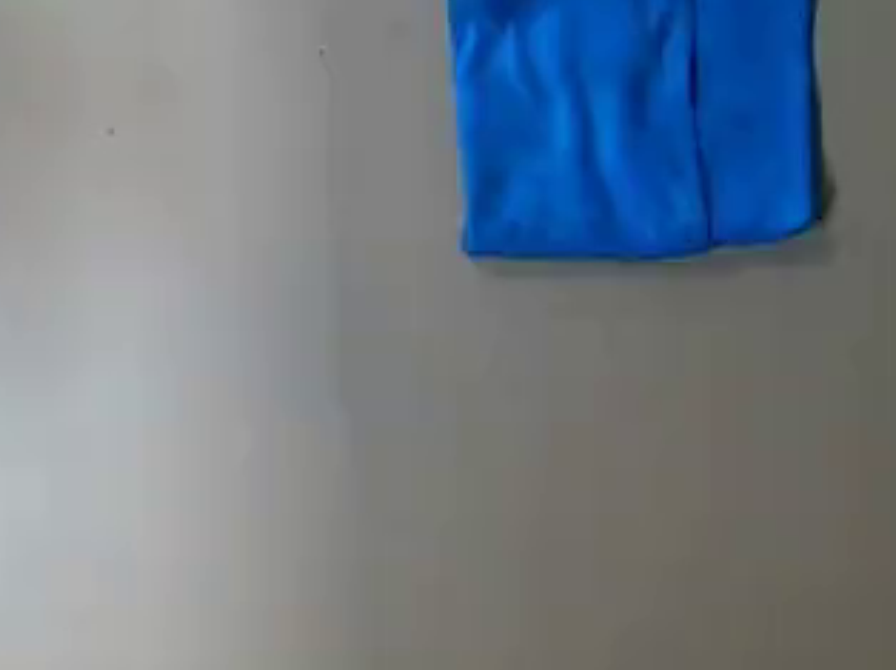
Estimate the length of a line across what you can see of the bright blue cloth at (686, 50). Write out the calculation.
Real span: about 17.0 cm
Edges: (455, 65), (811, 42)
Span in the image = sqrt((811 - 455)^2 + (65 - 42)^2) = 357 px
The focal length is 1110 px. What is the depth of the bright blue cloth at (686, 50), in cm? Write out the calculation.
Depth = focal length * real span / span in the image = 1110 * 17.0 / 357 = 52.9 cm
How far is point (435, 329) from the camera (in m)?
0.57
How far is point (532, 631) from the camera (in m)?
0.59
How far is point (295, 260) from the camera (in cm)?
57.2
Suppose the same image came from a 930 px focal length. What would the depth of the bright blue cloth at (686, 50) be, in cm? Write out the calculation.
Depth = focal length * real span / span in the image = 930 * 17.0 / 357 = 44.3 cm
